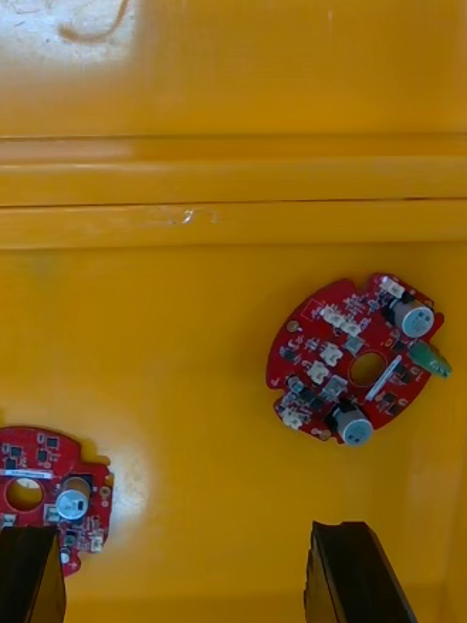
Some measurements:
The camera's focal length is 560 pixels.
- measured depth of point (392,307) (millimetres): 269
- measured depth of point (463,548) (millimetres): 334
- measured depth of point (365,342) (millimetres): 280
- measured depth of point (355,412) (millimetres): 285
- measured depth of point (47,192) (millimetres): 186
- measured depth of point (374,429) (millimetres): 306
